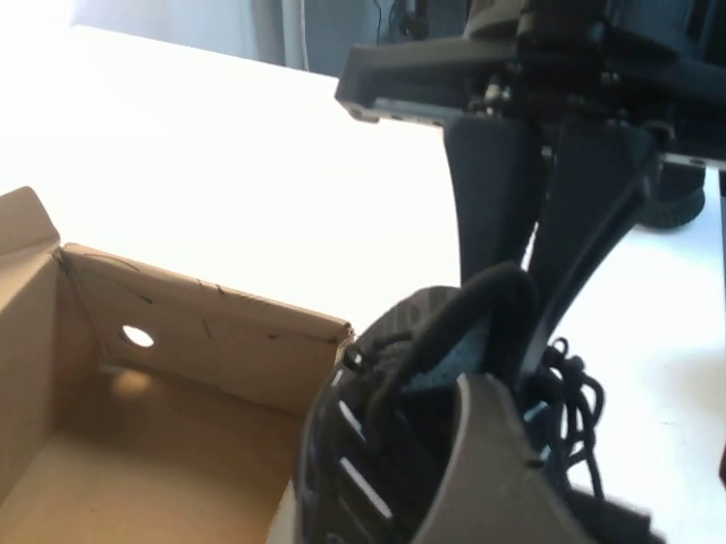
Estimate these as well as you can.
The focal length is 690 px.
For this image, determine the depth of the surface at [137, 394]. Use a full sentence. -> The surface at [137, 394] has a depth from the camera of 52.8 cm.
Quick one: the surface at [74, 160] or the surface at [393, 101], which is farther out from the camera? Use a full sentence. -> Depth comparison of the surface at [393, 101] and the surface at [74, 160]: the farther is the surface at [74, 160].
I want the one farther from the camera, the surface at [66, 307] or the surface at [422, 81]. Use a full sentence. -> Of the pair the surface at [66, 307] and the surface at [422, 81], the one farther out is the surface at [66, 307].
